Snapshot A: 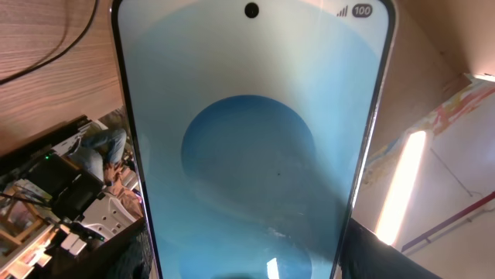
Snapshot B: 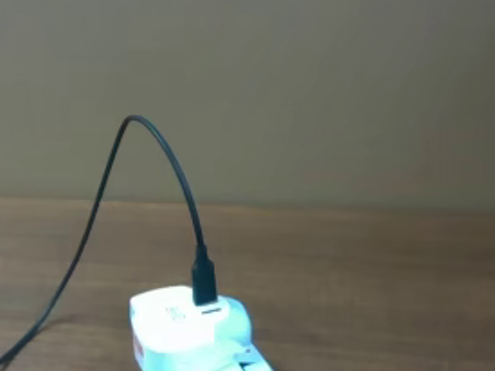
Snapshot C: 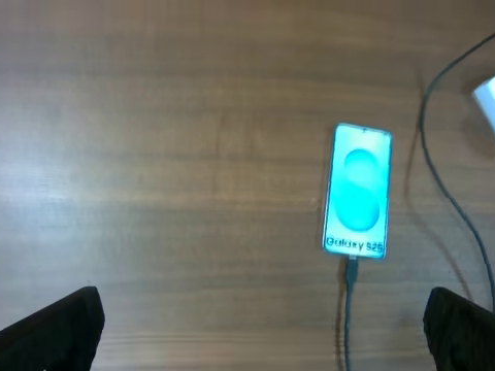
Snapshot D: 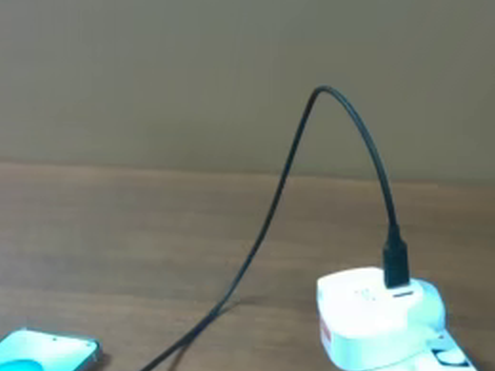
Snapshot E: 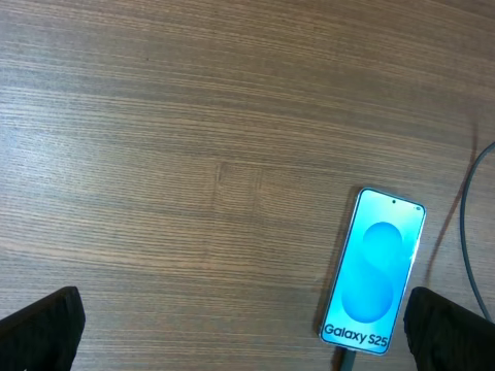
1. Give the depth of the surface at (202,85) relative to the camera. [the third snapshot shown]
~37.8 cm
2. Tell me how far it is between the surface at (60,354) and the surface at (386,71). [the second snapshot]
~40.5 cm
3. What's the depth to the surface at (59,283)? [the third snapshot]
~32.4 cm
